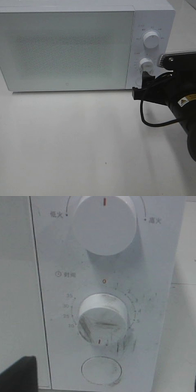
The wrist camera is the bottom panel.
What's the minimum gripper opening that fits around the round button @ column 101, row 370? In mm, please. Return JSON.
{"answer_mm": 35}

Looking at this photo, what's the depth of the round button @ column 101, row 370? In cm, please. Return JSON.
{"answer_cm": 25}

